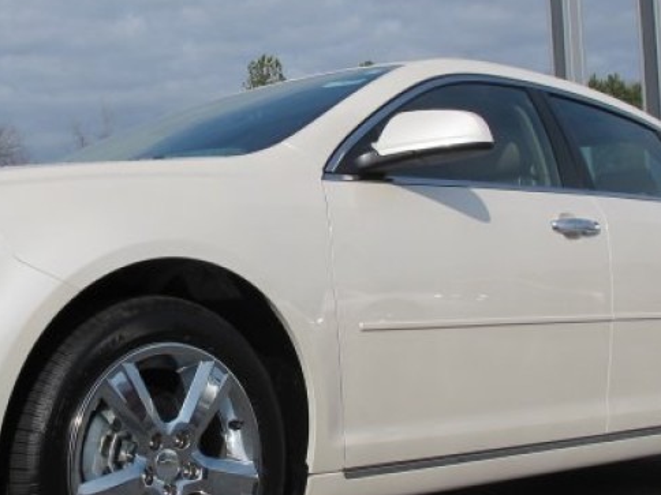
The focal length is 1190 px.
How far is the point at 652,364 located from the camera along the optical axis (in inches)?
165

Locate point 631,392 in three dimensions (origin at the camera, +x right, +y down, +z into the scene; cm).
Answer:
(98, 48, 410)

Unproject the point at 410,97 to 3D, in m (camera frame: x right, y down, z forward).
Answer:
(0.24, -0.47, 3.75)

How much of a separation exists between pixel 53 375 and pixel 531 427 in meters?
1.65

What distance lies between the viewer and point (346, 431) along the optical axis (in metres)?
3.17

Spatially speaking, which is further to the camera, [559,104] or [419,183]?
[559,104]

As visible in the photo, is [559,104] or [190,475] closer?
[190,475]

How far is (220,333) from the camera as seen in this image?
2896mm

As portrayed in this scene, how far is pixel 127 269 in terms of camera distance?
2.80 m

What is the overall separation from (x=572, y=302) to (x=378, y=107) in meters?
0.88

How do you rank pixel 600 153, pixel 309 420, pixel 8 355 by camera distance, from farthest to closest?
pixel 600 153 → pixel 309 420 → pixel 8 355

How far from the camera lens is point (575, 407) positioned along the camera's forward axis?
152 inches

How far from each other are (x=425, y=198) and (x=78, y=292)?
4.03 ft

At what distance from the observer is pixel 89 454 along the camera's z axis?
266cm

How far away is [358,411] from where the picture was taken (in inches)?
126

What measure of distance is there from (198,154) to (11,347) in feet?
3.86

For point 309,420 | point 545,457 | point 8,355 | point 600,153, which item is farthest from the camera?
point 600,153

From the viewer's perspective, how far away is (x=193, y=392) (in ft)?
9.30

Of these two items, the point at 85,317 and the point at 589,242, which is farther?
the point at 589,242

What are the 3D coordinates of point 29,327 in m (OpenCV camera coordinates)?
(-0.65, 0.18, 2.55)

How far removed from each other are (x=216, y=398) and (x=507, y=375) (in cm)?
109

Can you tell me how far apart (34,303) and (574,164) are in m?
2.26

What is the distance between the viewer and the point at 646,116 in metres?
4.85
